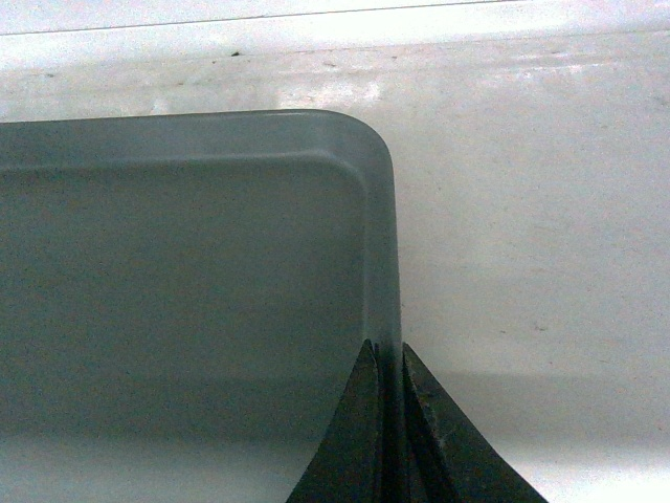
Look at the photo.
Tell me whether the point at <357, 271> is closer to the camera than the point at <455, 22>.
yes
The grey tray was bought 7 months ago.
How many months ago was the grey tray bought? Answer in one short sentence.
The grey tray was bought 7 months ago.
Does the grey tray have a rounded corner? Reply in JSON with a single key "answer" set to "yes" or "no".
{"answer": "yes"}
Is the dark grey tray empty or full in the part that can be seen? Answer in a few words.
It looks empty
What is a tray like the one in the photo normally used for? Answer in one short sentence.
It is normally used for holding or carrying items.
